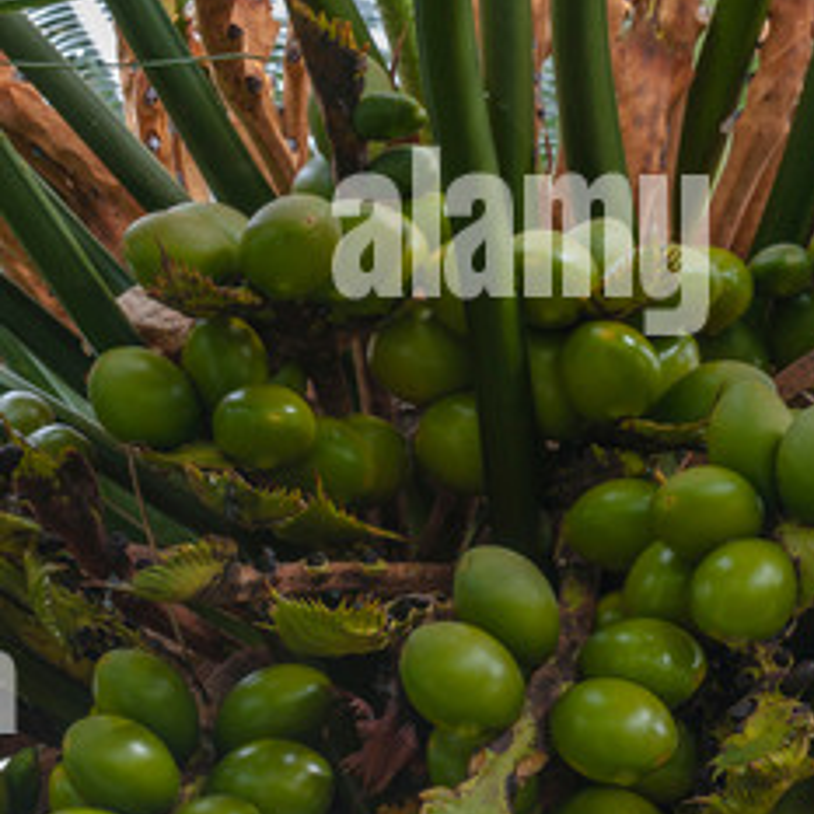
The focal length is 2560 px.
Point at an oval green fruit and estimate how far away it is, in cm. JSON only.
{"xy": [277, 784], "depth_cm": 89.6}
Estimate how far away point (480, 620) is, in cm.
89.4
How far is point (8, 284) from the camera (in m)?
1.087
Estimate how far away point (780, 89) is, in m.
1.125
